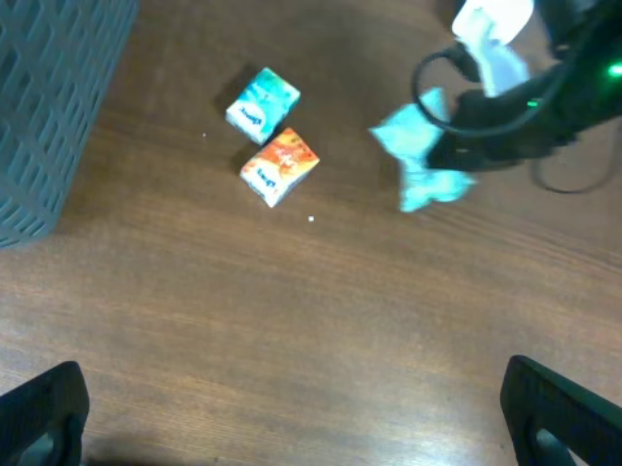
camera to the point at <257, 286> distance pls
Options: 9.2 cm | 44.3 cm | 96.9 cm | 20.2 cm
44.3 cm
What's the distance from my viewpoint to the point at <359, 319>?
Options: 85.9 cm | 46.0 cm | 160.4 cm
46.0 cm
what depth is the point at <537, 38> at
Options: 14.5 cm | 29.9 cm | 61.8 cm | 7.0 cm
61.8 cm
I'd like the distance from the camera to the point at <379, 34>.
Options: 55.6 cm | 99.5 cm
55.6 cm
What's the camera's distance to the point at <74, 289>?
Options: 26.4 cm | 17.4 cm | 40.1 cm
40.1 cm
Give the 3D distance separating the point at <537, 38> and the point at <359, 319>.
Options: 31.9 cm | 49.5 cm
49.5 cm
